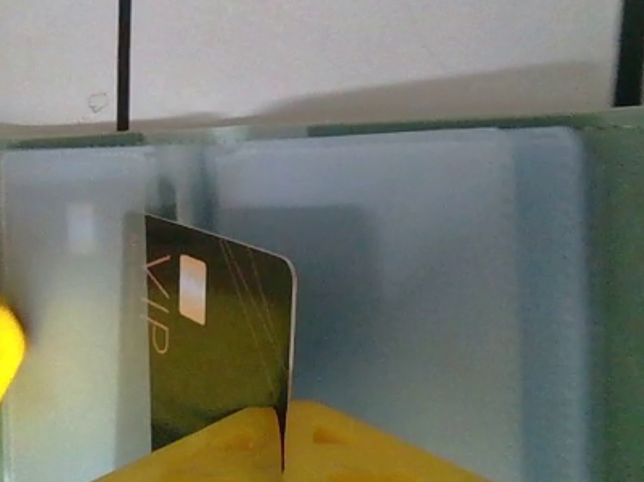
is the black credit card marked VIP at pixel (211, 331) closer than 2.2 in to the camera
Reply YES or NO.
NO
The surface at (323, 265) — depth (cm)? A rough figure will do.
Approximately 11 cm.
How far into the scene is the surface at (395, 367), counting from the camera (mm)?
Roughly 101 mm from the viewpoint.
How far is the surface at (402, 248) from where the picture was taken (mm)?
It's 98 mm away.
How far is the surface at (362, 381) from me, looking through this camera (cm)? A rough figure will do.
About 11 cm from the camera.
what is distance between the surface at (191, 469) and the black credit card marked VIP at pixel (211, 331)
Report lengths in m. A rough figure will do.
About 0.04 m, straight-line.
